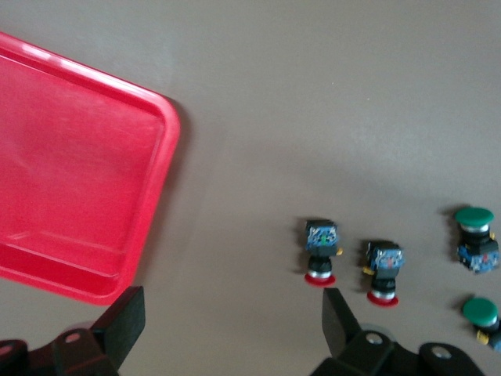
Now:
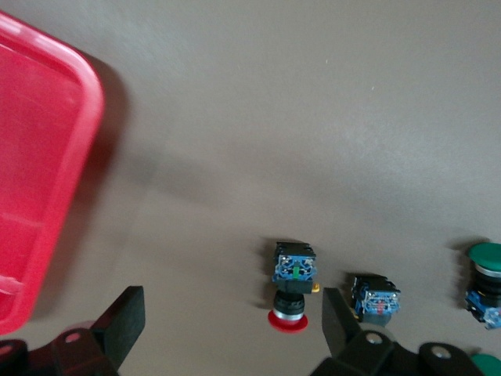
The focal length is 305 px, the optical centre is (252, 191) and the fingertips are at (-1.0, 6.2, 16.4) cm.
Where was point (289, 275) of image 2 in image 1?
[319, 243]
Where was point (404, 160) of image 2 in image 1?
[397, 149]
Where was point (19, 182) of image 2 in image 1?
[116, 192]
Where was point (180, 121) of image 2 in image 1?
[229, 135]
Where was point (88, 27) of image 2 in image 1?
[161, 75]
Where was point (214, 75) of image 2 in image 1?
[251, 101]
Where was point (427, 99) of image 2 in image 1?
[410, 102]
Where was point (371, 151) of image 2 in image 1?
[371, 145]
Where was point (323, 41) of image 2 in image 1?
[329, 69]
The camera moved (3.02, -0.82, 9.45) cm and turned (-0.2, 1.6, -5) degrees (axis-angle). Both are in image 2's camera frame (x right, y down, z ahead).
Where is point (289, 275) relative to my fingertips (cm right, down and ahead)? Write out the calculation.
In image 1: (319, 243)
Lens distortion: small
Corrected for the turn = (319, 243) rotated by (0.2, -1.6, 5) degrees = (305, 247)
Shift in y = 247 - 275 = -28 px
Pixels from centre = 247 - 191 = 56 px
Depth = (focal length * move down - pixels from centre * move ahead) / shift = (305 * (-0.82) - 56 * 9.45) / (-28) = (-250.1 - 529.2) / (-28) = -779.3 / (-28) = 27.8 cm
Right of the camera = (x - centre x) * depth / focal length = (289 - 252) * 27.8 / 305 = 3.4 cm
Down from the camera = (y - centre y) * depth / focal length = (275 - 191) * 27.8 / 305 = 7.7 cm
From the fingertips = (right, down, depth) - fingertips = (3.4, 7.7, 27.8) - (-1.0, 6.2, 16.4) = (4.4, 1.5, 11.4) cm
If I closed now, would that point be between the fingertips? no
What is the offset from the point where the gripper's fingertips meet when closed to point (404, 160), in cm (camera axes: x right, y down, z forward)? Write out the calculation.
In image 1: (397, 149)
Lens distortion: small
Corrected for the turn = (397, 149) rotated by (0.2, -1.6, 5) degrees = (390, 161)
Shift in x = 390 - 404 = -14 px
Pixels from centre = 390 - 252 = 138 px
Depth = (focal length * move right - pixels from centre * move ahead) / shift = (305 * 3.02 - 138 * 9.45) / (-14) = (921.1 - 1304.1) / (-14) = -383 / (-14) = 27.4 cm
Right of the camera = (x - centre x) * depth / focal length = (404 - 252) * 27.4 / 305 = 13.7 cm
Down from the camera = (y - centre y) * depth / focal length = (160 - 191) * 27.4 / 305 = -2.8 cm
From the fingertips = (right, down, depth) - fingertips = (13.7, -2.8, 27.4) - (-1.0, 6.2, 16.4) = (14.7, -9.0, 11.0) cm
If I closed now, would that point be between the fingertips? no
